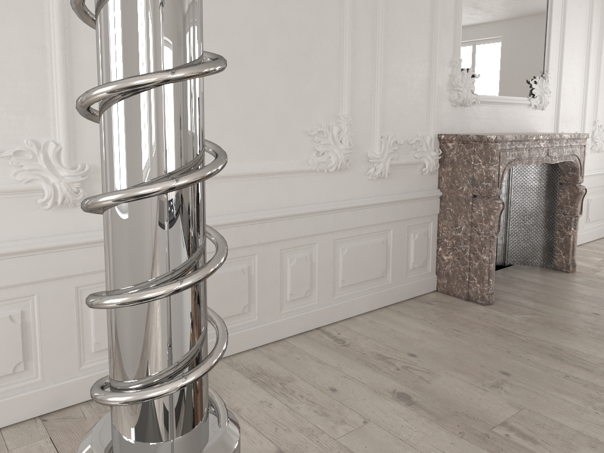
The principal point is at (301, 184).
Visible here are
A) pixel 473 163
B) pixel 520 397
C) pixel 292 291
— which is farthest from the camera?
pixel 473 163

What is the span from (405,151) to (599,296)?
1.92 metres

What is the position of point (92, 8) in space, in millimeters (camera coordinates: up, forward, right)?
(788, 2330, -934)

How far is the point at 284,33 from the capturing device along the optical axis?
2.99 m

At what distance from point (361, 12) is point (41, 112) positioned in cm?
203

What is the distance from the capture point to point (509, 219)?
4833mm

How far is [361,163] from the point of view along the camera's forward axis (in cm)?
349

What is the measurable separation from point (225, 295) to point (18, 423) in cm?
111

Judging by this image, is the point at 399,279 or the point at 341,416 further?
the point at 399,279

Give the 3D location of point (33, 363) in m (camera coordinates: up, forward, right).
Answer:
(-0.79, 2.32, -1.19)

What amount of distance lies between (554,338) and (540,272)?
5.04ft

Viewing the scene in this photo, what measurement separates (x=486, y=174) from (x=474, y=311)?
97 cm

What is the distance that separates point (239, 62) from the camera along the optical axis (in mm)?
2827

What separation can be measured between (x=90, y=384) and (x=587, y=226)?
541cm

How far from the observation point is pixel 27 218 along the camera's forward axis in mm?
2246

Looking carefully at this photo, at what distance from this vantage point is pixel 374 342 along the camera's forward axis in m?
3.16

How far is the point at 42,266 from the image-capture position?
7.48 ft

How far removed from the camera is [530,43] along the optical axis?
471 centimetres

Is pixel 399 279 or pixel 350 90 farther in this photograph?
pixel 399 279

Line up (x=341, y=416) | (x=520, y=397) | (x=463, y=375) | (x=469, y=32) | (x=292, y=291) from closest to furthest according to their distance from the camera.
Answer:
1. (x=341, y=416)
2. (x=520, y=397)
3. (x=463, y=375)
4. (x=292, y=291)
5. (x=469, y=32)

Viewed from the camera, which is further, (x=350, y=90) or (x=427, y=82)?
(x=427, y=82)

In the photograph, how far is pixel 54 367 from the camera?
2.37 m

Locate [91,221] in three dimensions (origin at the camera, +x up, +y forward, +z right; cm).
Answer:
(-17, 242, -98)
